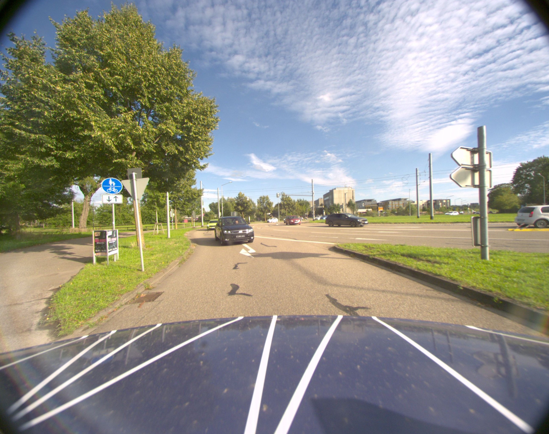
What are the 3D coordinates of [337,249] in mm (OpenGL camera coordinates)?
(2614, -1269, -8085)

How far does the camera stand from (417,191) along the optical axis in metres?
32.8

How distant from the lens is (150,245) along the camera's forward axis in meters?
12.0

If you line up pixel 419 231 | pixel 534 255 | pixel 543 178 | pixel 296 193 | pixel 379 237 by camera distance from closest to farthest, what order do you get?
1. pixel 534 255
2. pixel 379 237
3. pixel 419 231
4. pixel 296 193
5. pixel 543 178

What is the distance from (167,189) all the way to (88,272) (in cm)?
776

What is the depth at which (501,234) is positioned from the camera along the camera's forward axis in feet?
36.2

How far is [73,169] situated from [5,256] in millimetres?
5599

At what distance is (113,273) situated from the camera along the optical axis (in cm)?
594

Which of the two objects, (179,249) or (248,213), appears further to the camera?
(248,213)

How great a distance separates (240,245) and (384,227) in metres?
13.6

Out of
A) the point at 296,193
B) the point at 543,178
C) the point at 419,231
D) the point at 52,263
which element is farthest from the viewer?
the point at 543,178

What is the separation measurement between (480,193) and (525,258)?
2.88 m

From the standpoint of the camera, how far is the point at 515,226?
13.7 meters

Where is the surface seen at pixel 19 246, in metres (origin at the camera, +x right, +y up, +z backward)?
(-15.38, -1.64, -11.57)

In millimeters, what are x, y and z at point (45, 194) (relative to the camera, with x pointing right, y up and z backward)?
(-17238, 1849, -14452)

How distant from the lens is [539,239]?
9044mm

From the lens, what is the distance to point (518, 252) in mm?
7014

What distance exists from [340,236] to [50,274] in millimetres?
13774

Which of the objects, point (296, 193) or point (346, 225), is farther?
point (296, 193)

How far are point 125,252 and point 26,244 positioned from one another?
28.7 ft

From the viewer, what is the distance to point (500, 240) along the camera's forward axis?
930 centimetres

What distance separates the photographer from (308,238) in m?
12.8

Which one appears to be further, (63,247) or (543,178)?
(543,178)
